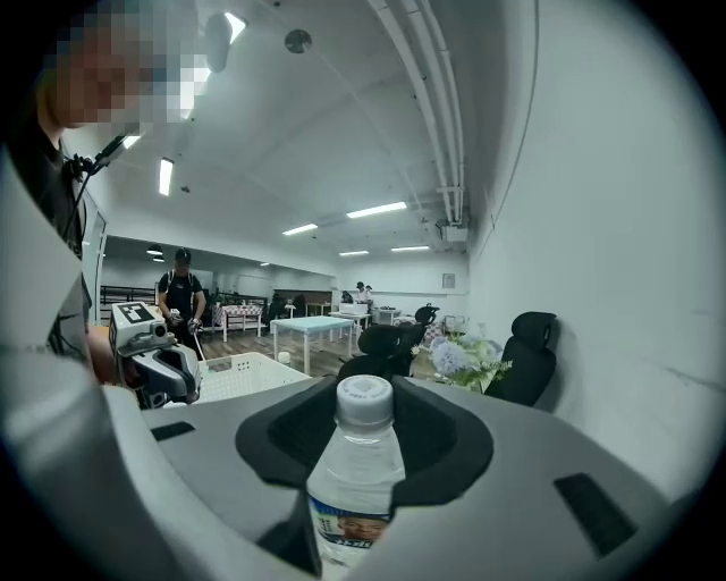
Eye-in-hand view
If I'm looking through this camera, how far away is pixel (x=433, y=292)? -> ~18.8 feet.
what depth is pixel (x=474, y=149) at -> ~6.2 feet.
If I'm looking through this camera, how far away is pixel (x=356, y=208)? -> ~14.5 feet.
